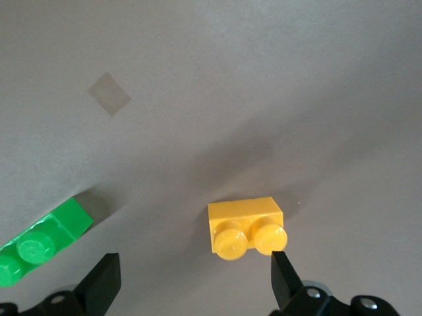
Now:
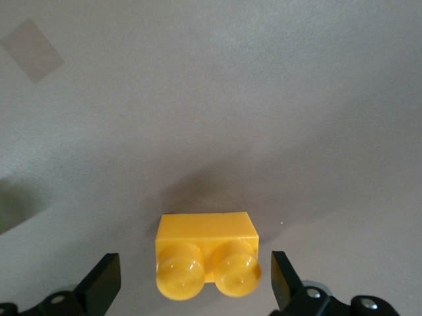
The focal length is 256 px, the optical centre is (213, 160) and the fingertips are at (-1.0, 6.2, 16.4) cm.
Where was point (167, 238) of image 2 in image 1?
[216, 219]
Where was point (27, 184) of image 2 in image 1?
[110, 188]
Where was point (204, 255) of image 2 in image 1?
[244, 228]
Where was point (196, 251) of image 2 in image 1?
[239, 225]
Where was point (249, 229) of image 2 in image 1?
[275, 208]
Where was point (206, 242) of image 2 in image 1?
[245, 219]
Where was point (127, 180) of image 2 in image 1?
[180, 179]
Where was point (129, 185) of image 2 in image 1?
[181, 184]
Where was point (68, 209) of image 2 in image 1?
[139, 204]
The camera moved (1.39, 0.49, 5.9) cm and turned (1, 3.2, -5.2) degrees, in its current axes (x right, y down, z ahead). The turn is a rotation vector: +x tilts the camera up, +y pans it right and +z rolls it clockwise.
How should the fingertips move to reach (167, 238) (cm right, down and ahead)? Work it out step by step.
Same point in image 1: (216, 219)
Lens distortion: small
Without the rotation = (216, 219) rotated by (-1, -3.2, 5.2) degrees = (196, 223)
Disparity in x = 196 - 167 = 29 px
Pixels from centre = 196 - 213 = -17 px
Depth = (focal length * move right - pixels from centre * move ahead) / disparity = (256 * 1.39 - (-17) * 5.9) / 29 = (355.84 - (-100.3)) / 29 = 456.14 / 29 = 15.7 cm
Right of the camera = (x - centre x) * depth / focal length = (167 - 213) * 15.7 / 256 = -2.8 cm
Down from the camera = (y - centre y) * depth / focal length = (238 - 160) * 15.7 / 256 = 4.8 cm
Offset = (right, down, depth) - fingertips = (-2.8, 4.8, 15.7) - (-1.0, 6.2, 16.4) = (-1.8, -1.4, -0.7) cm
Is that point where the fingertips would close? maybe
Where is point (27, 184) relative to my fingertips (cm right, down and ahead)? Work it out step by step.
Same point in image 1: (110, 188)
Lens distortion: small
Without the rotation = (110, 188) rotated by (-1, -3.2, 5.2) degrees = (90, 183)
Disparity in x = 90 - 27 = 63 px
Pixels from centre = 90 - 213 = -123 px
Depth = (focal length * move right - pixels from centre * move ahead) / disparity = (256 * 1.39 - (-123) * 5.9) / 63 = (355.84 - (-725.7)) / 63 = 1081.54 / 63 = 17.2 cm
Right of the camera = (x - centre x) * depth / focal length = (27 - 213) * 17.2 / 256 = -12.5 cm
Down from the camera = (y - centre y) * depth / focal length = (184 - 160) * 17.2 / 256 = 1.6 cm
Offset = (right, down, depth) - fingertips = (-12.5, 1.6, 17.2) - (-1.0, 6.2, 16.4) = (-11.5, -4.6, 0.8) cm
Is that point where the fingertips would close? no
